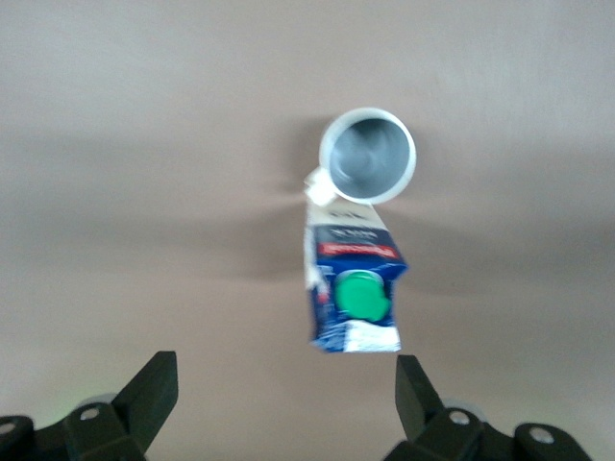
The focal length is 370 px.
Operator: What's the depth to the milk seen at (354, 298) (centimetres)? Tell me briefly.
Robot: From the lens, the milk seen at (354, 298) is about 26.4 centimeters away.
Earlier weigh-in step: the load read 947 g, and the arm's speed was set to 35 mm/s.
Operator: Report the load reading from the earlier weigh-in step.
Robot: 947 g
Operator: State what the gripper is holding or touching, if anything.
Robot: The gripper is open and isn't holding or touching anything.
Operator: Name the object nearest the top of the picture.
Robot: A white mug
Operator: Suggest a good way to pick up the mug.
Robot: Grip its rim or handle gently
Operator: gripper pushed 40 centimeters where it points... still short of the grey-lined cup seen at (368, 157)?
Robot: No
